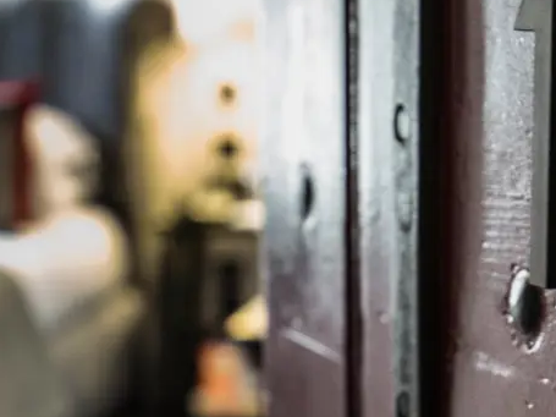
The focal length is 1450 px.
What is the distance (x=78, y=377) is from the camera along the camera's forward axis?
3.93 m

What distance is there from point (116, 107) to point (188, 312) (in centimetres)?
66

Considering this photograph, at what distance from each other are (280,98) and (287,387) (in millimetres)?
186

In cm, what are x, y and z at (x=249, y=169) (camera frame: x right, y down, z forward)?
(-8, -12, 461)

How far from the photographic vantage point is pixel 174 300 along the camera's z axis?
441cm

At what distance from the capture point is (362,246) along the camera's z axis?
80cm

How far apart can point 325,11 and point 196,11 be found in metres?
3.93

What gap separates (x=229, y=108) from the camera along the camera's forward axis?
15.0 feet

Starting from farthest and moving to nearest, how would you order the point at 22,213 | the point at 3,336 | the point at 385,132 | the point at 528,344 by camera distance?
the point at 22,213
the point at 3,336
the point at 385,132
the point at 528,344

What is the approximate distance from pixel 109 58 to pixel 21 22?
13.1 inches

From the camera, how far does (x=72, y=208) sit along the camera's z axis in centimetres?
434

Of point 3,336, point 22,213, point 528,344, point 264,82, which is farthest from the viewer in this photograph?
point 22,213

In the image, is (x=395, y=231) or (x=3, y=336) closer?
(x=395, y=231)

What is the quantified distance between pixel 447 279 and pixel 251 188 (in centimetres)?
386

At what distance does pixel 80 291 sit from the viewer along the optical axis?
3959mm

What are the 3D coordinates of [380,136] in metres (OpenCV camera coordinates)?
(0.05, -0.04, 0.76)

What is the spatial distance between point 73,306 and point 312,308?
307 cm

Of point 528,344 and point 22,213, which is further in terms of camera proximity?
point 22,213

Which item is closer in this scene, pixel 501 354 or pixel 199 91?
pixel 501 354

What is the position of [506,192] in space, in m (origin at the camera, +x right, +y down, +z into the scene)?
(0.10, -0.01, 0.64)

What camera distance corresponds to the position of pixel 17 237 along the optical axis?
3.94 metres

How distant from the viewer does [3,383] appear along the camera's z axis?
3.29 m

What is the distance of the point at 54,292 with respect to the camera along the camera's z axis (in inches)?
147
